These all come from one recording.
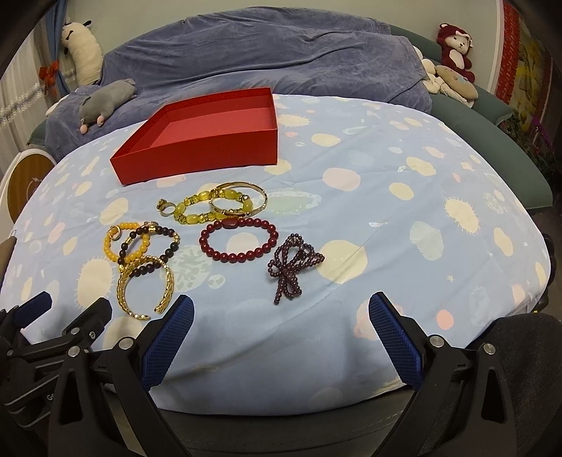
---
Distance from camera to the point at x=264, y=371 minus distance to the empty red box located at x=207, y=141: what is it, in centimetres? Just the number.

-10.5

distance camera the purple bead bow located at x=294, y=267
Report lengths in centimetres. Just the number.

16.7

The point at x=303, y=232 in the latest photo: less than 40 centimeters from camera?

yes

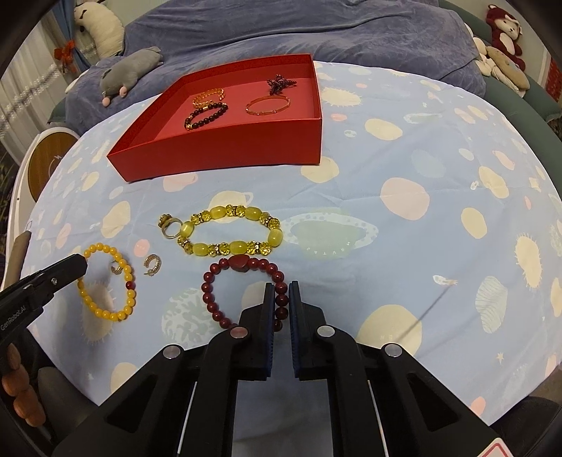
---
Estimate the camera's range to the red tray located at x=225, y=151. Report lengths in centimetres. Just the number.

18.3

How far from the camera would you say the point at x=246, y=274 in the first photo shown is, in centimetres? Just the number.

17.3

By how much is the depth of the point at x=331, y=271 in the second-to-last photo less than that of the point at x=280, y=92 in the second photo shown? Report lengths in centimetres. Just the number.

10.9

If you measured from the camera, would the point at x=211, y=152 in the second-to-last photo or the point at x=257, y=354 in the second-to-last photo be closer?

point at x=257, y=354 in the second-to-last photo

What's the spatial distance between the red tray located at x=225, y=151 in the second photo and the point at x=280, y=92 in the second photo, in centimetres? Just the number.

18.0

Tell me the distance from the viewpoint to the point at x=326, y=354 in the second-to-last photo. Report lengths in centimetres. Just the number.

13.1

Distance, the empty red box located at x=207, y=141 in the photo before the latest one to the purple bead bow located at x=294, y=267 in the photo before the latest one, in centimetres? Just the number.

18.0

